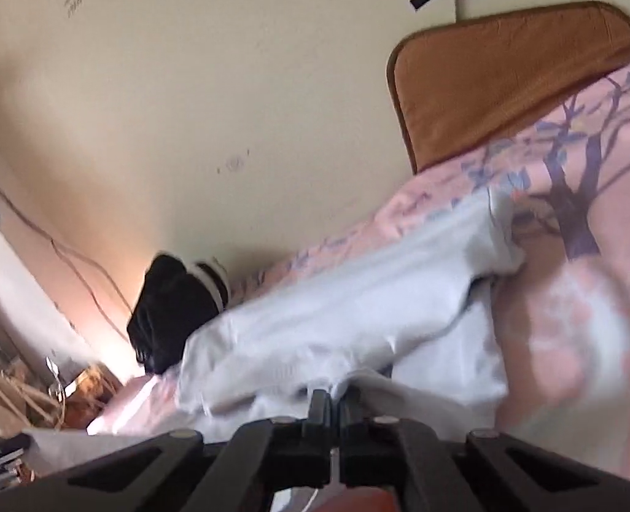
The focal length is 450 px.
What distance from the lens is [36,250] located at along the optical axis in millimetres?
1002

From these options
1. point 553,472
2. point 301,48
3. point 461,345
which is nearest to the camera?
point 553,472

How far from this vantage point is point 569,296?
9.54 inches

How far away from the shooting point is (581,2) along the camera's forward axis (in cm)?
48.6

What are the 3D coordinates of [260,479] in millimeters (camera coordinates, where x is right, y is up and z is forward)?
(-10, -38, 72)

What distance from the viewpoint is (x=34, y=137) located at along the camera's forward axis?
3.163ft

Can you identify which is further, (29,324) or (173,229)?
(29,324)

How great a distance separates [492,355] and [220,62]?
26.80 inches

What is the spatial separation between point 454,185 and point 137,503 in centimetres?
55.0

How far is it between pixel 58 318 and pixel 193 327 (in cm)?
47.6

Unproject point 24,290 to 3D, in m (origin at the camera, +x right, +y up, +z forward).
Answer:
(-0.743, -0.072, 1.008)

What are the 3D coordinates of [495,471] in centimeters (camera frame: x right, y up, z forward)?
(3.0, -3.6, 6.6)

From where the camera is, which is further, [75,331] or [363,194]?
[75,331]

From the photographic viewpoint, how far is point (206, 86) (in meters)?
0.765

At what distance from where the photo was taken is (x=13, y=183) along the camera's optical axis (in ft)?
3.273

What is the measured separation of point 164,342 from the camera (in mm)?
743

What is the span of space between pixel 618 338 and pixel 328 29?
61.3 centimetres

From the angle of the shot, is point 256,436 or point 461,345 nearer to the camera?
point 256,436

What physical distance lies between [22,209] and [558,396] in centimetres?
119.7

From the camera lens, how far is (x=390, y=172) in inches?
28.60

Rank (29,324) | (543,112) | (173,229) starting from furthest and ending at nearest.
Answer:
(29,324) > (173,229) > (543,112)

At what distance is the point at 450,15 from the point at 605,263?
484mm

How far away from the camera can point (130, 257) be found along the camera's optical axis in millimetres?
1039
